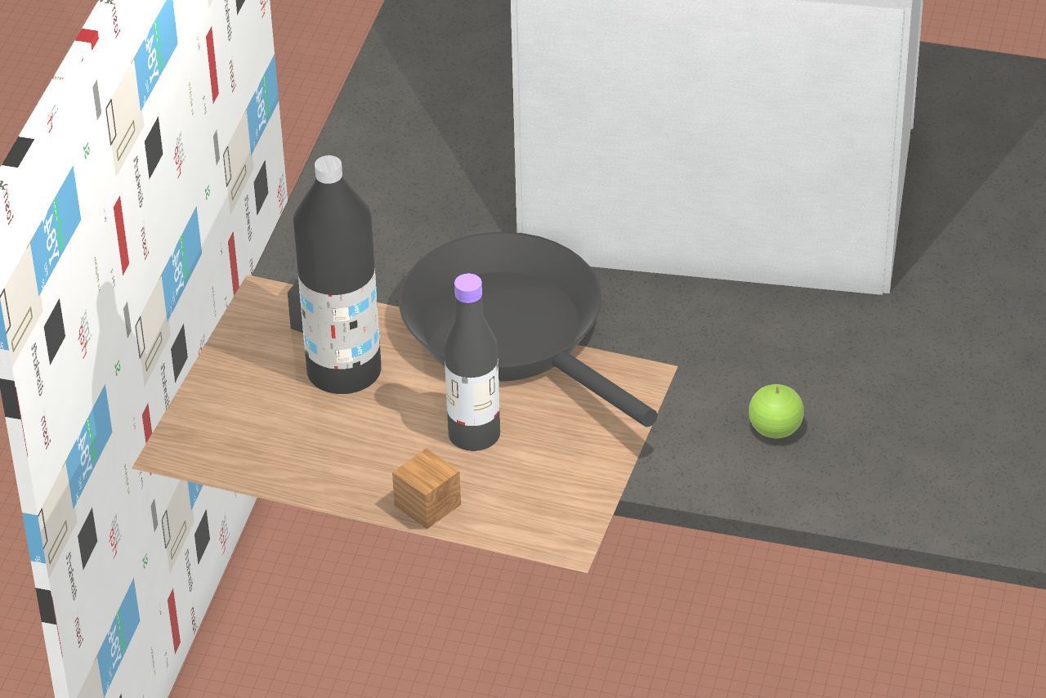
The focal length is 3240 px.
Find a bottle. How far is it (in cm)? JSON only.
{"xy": [471, 371], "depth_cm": 362.6}
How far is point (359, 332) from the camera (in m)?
3.728
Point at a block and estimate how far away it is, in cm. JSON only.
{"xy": [426, 488], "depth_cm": 359.3}
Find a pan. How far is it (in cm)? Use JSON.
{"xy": [519, 307], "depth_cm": 388.2}
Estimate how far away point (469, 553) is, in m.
4.755
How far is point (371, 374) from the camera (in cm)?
378.5
